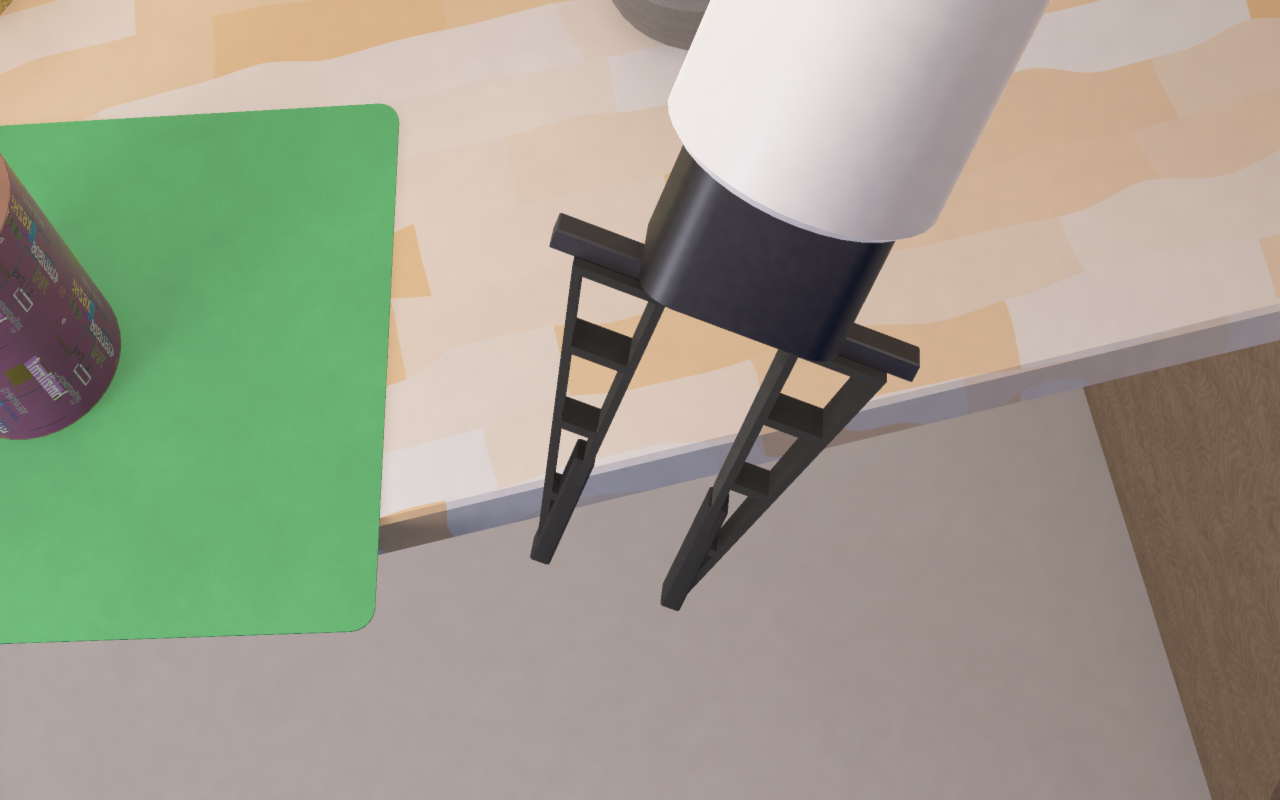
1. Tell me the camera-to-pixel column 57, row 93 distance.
Depth: 0.93 metres.
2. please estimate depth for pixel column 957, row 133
Approximately 0.58 metres.
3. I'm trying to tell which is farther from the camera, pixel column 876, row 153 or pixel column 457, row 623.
I think pixel column 457, row 623.
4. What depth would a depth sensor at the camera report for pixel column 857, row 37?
Somewhere near 0.56 metres.
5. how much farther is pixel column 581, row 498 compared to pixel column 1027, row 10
Pixel column 581, row 498 sits 0.30 metres further back.
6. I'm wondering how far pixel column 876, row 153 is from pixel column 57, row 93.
Just about 0.45 metres.
